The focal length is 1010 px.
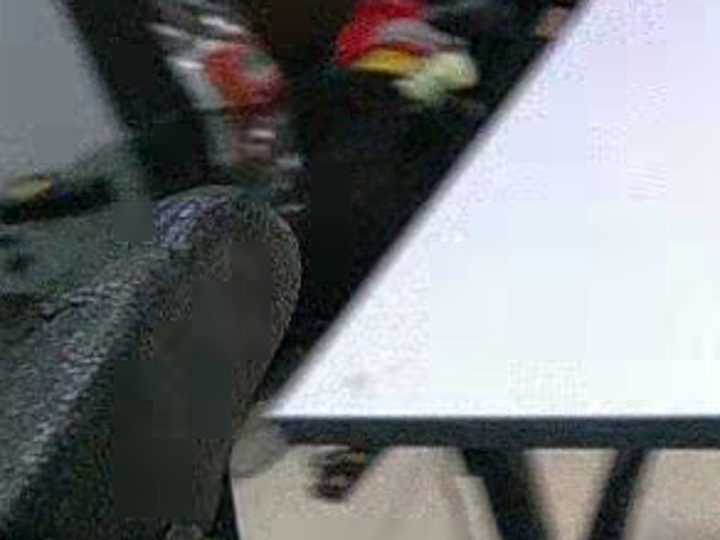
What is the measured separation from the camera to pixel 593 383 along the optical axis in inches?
14.52

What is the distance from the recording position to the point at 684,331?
1.217ft

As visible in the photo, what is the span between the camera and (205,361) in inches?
3.26

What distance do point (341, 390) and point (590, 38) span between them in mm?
393

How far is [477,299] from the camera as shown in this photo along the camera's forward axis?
0.454 meters

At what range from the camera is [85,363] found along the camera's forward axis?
0.233 feet

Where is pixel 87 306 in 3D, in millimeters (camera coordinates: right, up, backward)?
(-20, -3, -77)

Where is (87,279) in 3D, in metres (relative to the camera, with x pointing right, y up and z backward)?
(-0.021, -0.001, -0.082)

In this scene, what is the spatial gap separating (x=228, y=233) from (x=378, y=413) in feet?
1.075

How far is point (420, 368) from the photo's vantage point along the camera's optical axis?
0.425 metres

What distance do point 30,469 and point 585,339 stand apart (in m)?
0.349

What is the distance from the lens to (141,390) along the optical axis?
0.073 m

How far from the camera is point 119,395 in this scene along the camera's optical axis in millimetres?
71

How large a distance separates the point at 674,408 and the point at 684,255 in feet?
0.326

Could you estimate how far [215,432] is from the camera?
0.085m

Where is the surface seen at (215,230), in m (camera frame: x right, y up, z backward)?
(-0.012, 0.003, -0.089)
